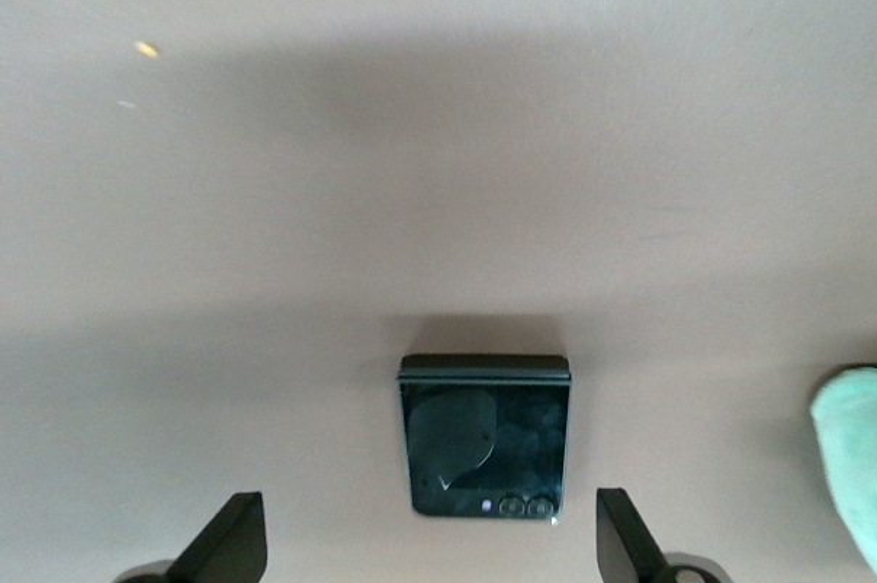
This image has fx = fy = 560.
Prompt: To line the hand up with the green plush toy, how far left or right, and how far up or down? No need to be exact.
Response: 17cm right / 1cm up.

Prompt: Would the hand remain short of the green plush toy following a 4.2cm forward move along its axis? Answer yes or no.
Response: Yes.

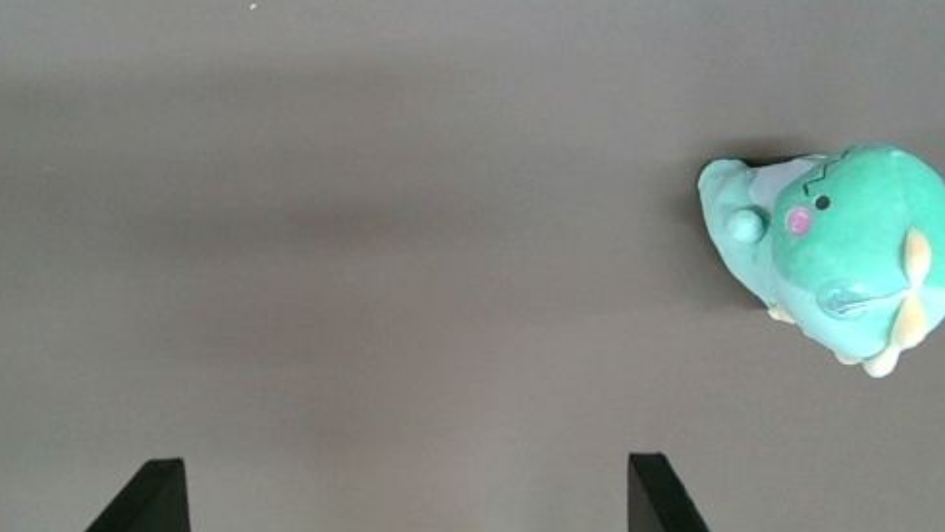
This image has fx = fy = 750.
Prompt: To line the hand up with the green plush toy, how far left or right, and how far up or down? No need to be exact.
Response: 23cm right / 1cm up.

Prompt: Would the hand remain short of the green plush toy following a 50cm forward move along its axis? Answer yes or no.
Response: No.

